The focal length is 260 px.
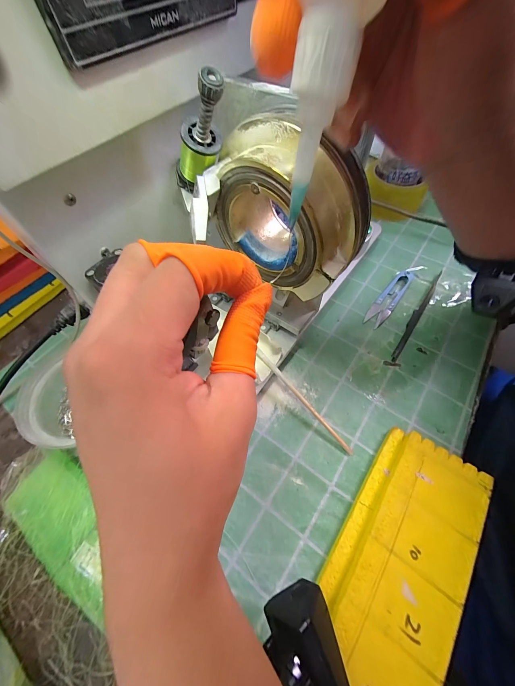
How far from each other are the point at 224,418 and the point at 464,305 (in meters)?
0.361

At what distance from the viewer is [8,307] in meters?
0.327

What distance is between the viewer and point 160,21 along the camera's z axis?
156mm

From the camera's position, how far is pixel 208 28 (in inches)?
7.07

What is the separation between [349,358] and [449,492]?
145mm

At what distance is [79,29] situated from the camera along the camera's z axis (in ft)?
0.431

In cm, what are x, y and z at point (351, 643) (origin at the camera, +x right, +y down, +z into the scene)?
(6.1, 19.5, 17.0)

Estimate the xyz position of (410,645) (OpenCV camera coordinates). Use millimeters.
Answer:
(98, 194, 168)

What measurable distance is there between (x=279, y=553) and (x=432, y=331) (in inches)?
11.23

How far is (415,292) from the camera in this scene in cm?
34.6

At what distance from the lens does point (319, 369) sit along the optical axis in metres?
0.297

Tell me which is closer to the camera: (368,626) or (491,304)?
(368,626)

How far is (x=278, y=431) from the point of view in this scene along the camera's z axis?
26.3 centimetres

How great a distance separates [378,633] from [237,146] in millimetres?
333

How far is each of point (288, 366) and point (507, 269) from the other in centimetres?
20.8

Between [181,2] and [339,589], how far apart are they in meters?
0.400

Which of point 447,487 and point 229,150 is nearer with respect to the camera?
point 229,150

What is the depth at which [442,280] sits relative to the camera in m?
0.357

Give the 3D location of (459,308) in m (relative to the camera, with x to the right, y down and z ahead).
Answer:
(0.253, -0.044, 0.329)

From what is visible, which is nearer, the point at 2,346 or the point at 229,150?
the point at 229,150

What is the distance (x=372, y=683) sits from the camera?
0.161m

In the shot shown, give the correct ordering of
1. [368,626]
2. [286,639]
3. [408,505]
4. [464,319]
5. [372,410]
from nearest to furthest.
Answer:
1. [286,639]
2. [368,626]
3. [408,505]
4. [372,410]
5. [464,319]

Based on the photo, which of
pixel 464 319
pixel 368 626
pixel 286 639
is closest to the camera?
pixel 286 639
